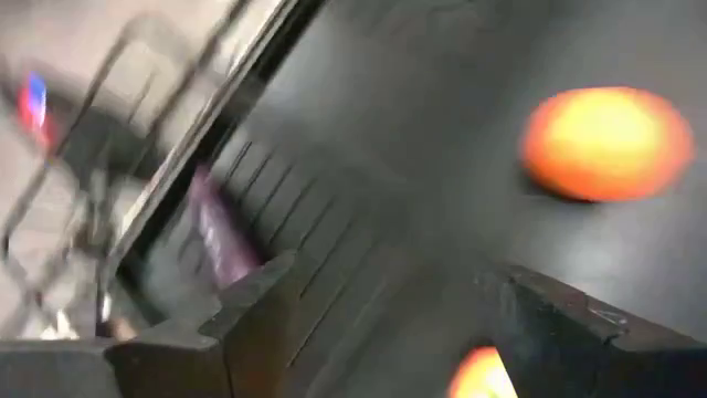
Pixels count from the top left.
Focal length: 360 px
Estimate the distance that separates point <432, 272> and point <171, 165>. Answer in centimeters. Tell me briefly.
Somewhere around 29.6 cm.
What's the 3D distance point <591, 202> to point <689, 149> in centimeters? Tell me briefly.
Around 7.1 cm, point to point.
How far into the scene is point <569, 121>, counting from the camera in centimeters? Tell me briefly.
About 21.4 cm.
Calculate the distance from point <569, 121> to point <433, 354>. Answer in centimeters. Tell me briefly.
Around 19.2 cm, point to point.
